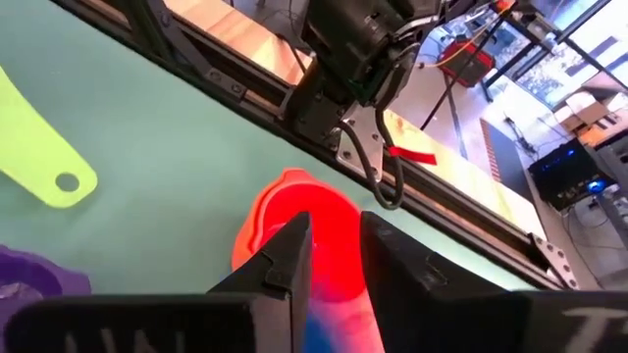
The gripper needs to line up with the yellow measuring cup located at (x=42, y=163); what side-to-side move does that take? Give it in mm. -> About 150 mm to the left.
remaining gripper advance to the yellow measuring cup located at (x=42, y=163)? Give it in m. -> About 0.059 m.
